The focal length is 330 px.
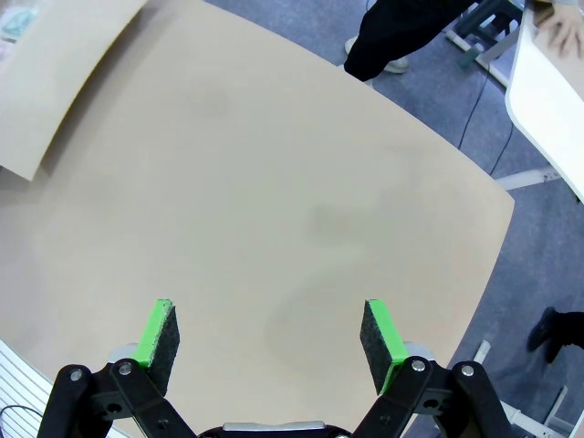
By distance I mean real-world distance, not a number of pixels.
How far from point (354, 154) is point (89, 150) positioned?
0.355 m

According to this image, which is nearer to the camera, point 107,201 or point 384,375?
point 384,375

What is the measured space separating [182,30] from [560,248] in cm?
214.8

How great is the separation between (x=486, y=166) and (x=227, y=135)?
5.063ft

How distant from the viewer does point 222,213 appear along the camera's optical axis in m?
0.396

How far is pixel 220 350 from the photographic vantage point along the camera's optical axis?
1.264ft

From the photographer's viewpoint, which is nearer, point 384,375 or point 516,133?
point 384,375

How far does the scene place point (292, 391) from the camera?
1.292 ft

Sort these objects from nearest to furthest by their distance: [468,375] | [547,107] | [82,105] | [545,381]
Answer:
[468,375], [82,105], [547,107], [545,381]

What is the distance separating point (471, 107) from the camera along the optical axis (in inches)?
59.20

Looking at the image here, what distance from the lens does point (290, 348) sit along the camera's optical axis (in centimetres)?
39.8

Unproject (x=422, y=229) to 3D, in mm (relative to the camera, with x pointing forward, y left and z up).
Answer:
(435, -182, -6)

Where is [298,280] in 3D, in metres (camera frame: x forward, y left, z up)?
(0.405, -0.008, -0.068)

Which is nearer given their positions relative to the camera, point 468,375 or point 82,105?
point 468,375

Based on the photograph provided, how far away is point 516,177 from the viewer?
81.9 centimetres

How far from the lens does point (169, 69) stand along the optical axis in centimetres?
39.2

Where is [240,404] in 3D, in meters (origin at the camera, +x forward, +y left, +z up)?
(0.383, 0.068, -0.234)

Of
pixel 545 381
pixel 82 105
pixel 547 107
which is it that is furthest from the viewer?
pixel 545 381

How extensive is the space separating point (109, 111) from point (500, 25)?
7.348 feet

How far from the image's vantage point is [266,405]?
0.388 metres

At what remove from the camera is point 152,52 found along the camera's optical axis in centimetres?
39.0

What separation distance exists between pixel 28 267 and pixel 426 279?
56.0cm

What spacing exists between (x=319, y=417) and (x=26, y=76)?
0.606 metres
